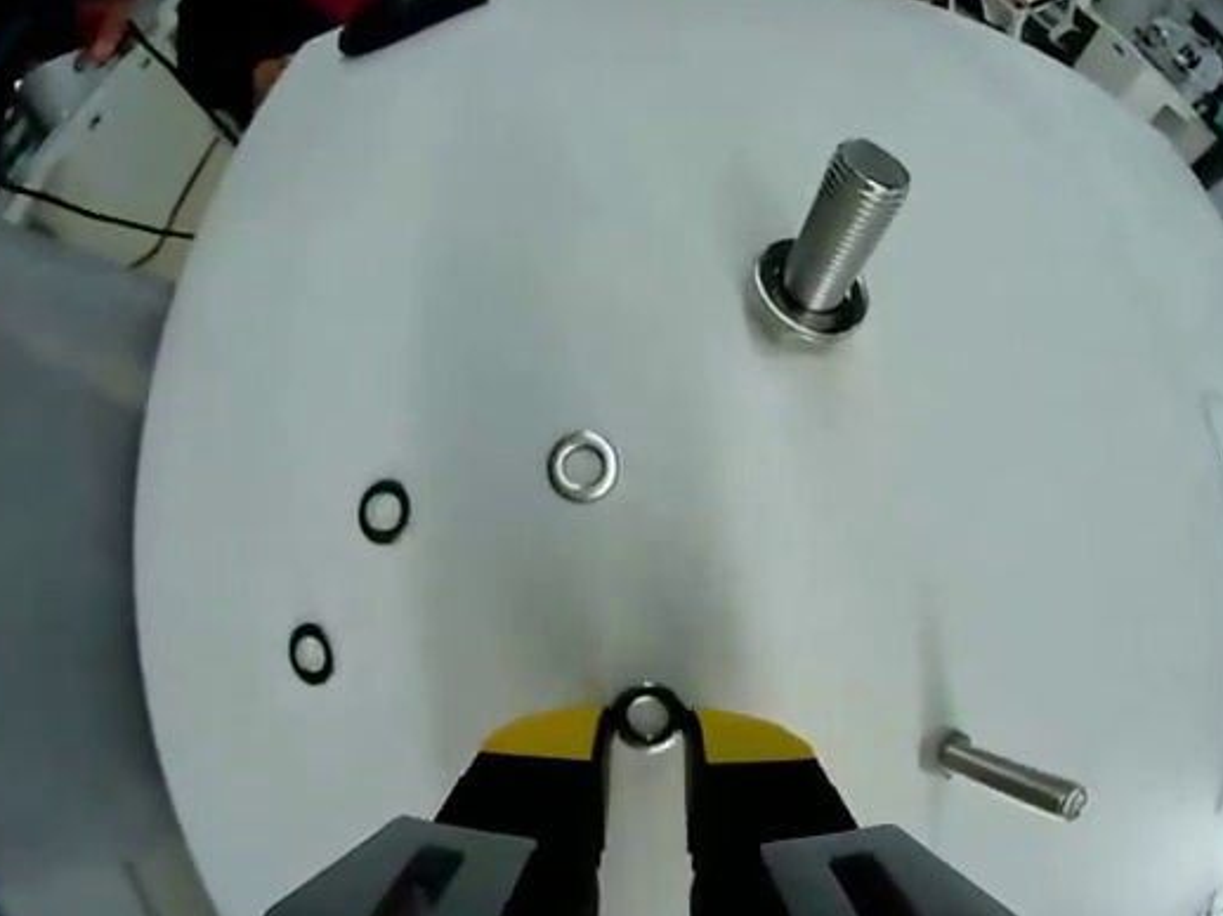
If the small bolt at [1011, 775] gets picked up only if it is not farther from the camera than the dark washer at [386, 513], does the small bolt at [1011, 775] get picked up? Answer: yes
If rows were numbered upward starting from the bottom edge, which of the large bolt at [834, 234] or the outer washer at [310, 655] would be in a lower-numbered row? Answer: the outer washer
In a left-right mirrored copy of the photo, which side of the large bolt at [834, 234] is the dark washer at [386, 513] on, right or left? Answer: right
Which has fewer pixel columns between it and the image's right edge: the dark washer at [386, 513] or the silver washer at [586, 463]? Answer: the silver washer
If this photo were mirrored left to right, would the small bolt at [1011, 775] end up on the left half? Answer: yes
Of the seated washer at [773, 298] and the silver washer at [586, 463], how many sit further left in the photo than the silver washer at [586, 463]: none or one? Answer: none
